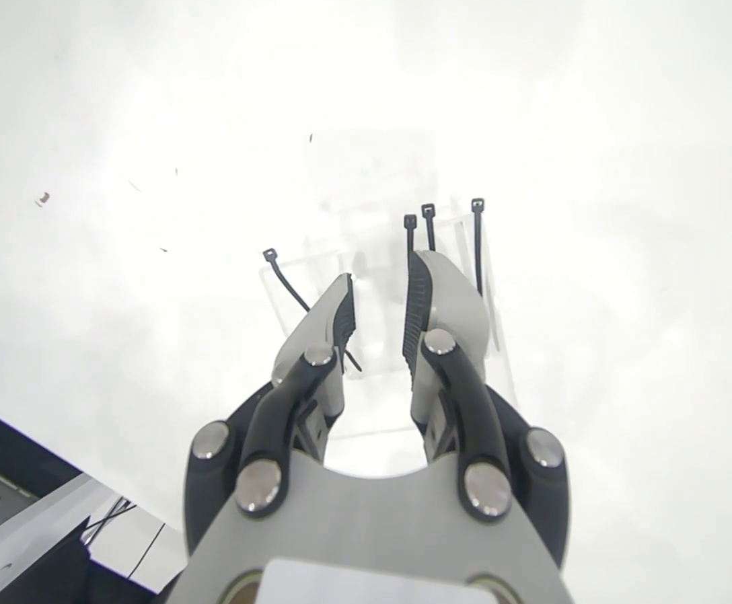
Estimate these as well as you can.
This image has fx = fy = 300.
Which is further off, the point at x=584, y=576 or the point at x=722, y=41?
Answer:
point at x=584, y=576
Need depth of the point at x=492, y=415 from the camera. In inches, please. Digits only.
Answer:
2.8
For this image, determine the depth of the point at x=68, y=232. In inches, please. Digits only.
Answer:
7.1
How much distance separates the camera from the point at x=31, y=31, in inches? Digits only.
Answer:
5.5
Assess if the point at x=332, y=58 is at a larger distance from the camera than the point at x=597, y=494. Return a boolean.
Answer:
False
If I drew a straight line from the point at x=492, y=415 to the point at x=722, y=41, how long would it be, in inches? Digits only.
Answer:
6.8
